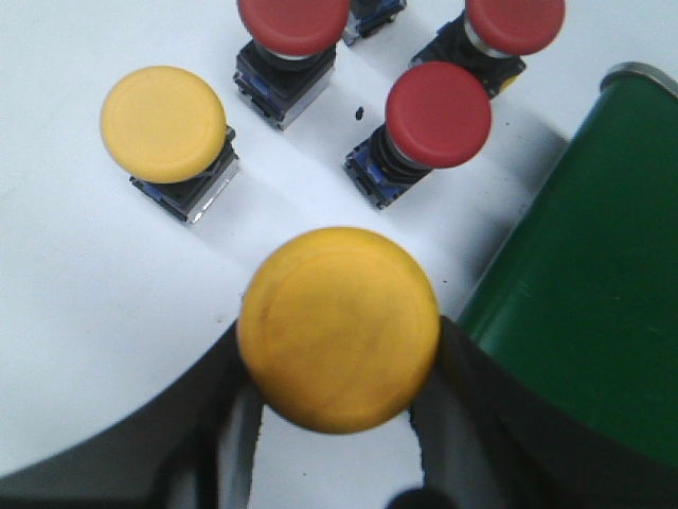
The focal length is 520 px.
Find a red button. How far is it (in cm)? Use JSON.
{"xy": [439, 117], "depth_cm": 18.0}
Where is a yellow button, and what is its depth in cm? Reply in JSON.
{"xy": [340, 320], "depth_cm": 10.0}
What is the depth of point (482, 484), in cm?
8.1
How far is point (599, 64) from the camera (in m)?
0.282
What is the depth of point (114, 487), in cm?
5.8
